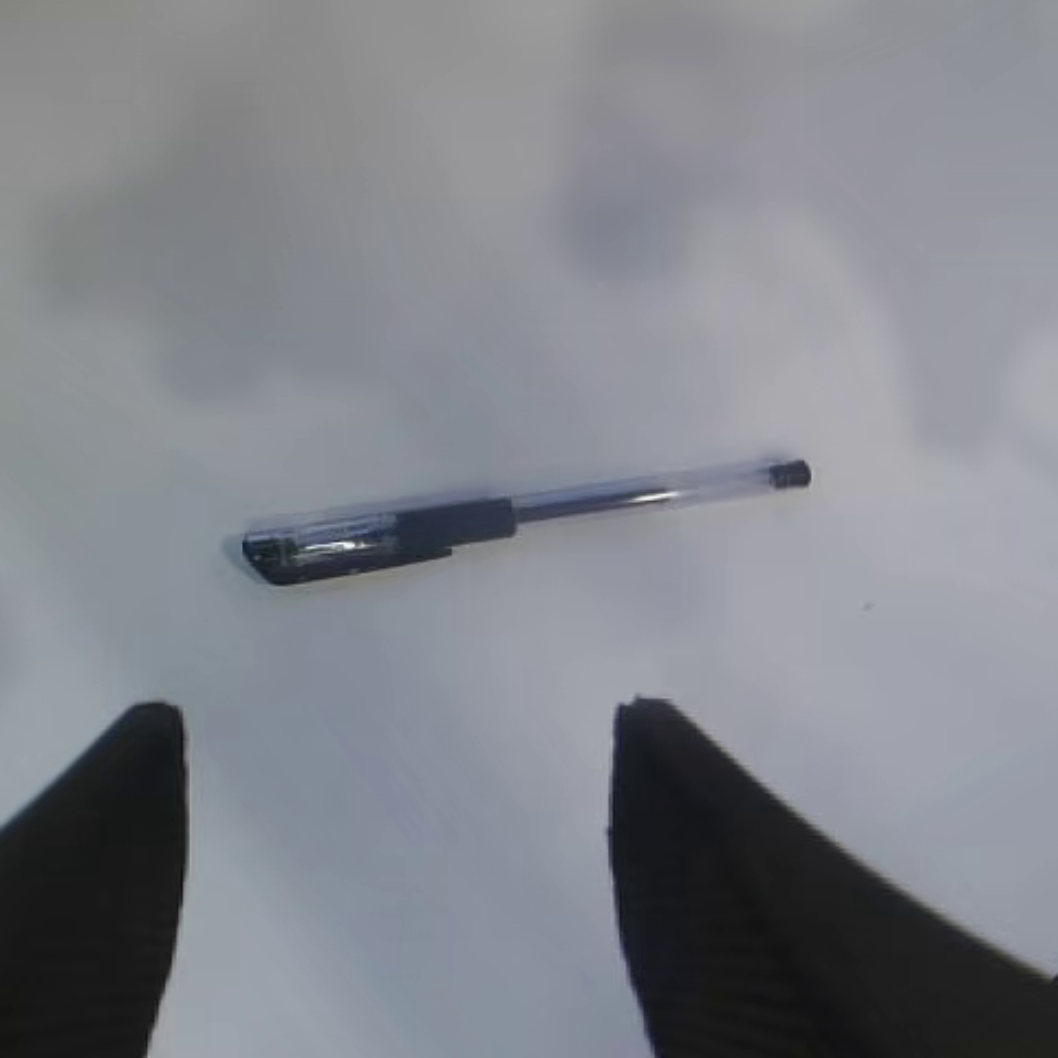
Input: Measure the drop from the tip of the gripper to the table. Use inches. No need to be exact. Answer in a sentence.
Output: The tool tip's height over the table is 6 inches.
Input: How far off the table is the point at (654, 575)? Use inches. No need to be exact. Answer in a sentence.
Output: Measured up from the table, the point at (654, 575) is at 0 inches.
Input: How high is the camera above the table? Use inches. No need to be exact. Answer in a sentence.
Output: The lens's height over the table is 11 inches.
